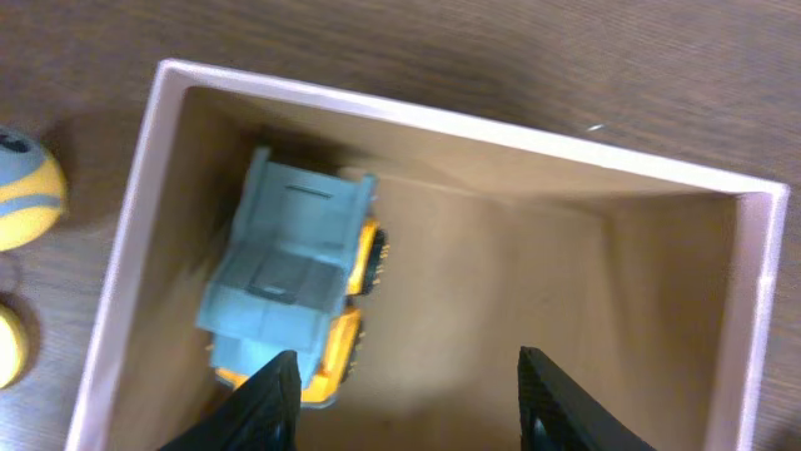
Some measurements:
Q1. Which side of the image centre is crowded by the yellow-and-grey ball at (31,177), left or right?
A1. left

Q2. Turn this photo upside down. Is the gripper then to the left or right of the yellow-and-grey ball at (31,177)?
A2. left

